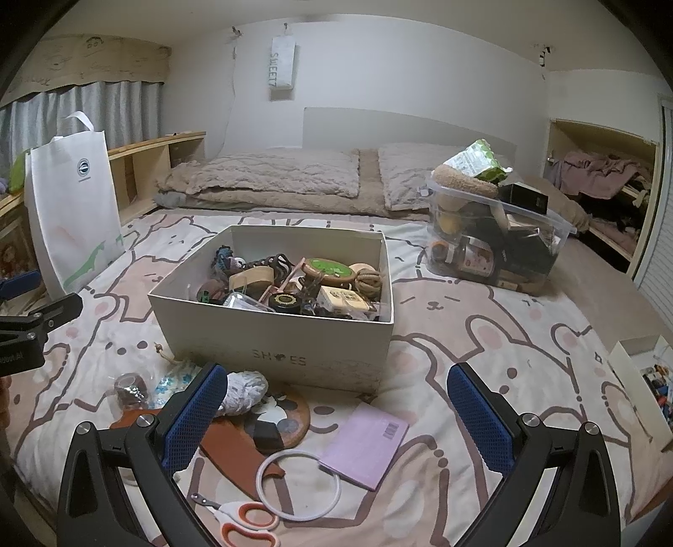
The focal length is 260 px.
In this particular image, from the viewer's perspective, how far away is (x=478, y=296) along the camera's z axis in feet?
1.649

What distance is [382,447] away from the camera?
9.50 inches

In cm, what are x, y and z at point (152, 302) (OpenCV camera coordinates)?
(-24.2, 1.7, 27.4)

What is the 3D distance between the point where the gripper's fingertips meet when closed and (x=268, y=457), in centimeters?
17.7

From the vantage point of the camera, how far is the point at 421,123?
1045mm

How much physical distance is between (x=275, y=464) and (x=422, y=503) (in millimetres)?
155

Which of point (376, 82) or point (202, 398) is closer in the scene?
point (202, 398)

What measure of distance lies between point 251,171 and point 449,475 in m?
1.015

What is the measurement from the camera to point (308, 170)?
2.980 feet

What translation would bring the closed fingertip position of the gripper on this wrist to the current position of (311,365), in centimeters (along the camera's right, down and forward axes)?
(-3.3, 5.0, 15.8)

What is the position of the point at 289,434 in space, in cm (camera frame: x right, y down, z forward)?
(-5.4, 15.8, 24.8)

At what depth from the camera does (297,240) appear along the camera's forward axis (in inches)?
19.11

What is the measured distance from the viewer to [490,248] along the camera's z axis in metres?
0.501

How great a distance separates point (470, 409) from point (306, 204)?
87.6 cm

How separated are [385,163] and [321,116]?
1.402ft

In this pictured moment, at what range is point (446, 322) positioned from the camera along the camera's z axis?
1.405 feet

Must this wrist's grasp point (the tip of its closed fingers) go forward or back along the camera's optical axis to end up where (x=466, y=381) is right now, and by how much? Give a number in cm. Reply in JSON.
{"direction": "back", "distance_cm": 3.9}

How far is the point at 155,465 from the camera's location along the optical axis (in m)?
0.043

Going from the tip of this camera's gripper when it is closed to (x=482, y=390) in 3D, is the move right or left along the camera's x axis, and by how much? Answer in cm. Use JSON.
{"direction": "right", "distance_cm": 5.3}

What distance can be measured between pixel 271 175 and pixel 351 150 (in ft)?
1.468

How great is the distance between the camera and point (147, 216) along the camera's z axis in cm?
75.7

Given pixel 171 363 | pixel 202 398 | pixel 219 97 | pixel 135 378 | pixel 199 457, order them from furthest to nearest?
pixel 219 97
pixel 171 363
pixel 135 378
pixel 199 457
pixel 202 398

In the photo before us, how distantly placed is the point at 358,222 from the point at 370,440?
0.645 metres

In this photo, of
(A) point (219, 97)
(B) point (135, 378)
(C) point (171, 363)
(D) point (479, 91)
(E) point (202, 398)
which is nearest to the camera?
(E) point (202, 398)

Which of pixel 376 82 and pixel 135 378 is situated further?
pixel 376 82

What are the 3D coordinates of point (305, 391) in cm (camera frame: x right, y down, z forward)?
(-4.2, 12.7, 30.2)

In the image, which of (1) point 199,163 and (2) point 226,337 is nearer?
(2) point 226,337
